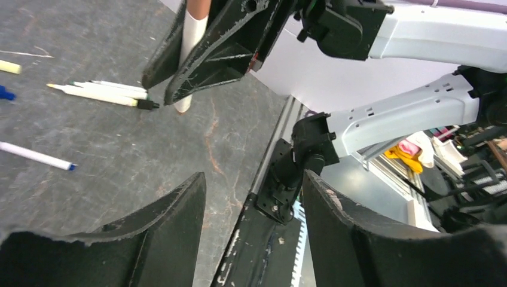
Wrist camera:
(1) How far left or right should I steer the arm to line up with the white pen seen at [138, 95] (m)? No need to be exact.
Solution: 0.19 meters to the left
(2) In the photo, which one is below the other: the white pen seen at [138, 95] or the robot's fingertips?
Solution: the robot's fingertips
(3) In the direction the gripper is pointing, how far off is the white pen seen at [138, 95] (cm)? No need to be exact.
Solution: about 25 centimeters
